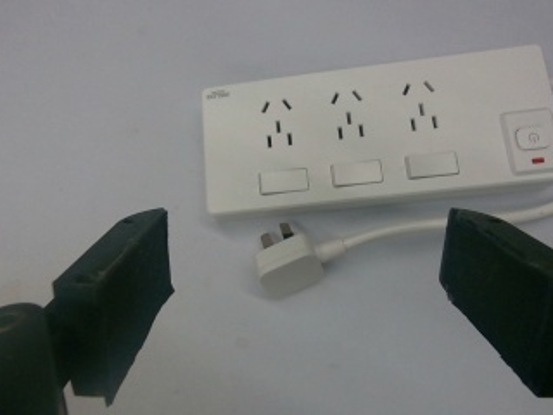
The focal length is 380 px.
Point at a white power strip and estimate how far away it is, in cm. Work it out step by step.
Position in the image: (427, 128)
Opposite edges: (373, 66), (390, 201)
Size in the image = sqrt((390 - 373)**2 + (201 - 66)**2) = 136 px
True size ~ 8.6 cm
Distance = focal length * true size / size in the image = 380 * 8.6 / 136 = 24.0 cm
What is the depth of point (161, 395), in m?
0.24
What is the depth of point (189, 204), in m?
0.26
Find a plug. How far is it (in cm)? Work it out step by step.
Position in the image: (287, 261)
Opposite edges: (258, 273), (313, 245)
Size in the image = sqrt((313 - 258)**2 + (273 - 245)**2) = 62 px
True size ~ 3.5 cm
Distance = focal length * true size / size in the image = 380 * 3.5 / 62 = 21.5 cm
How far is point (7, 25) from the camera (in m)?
0.30
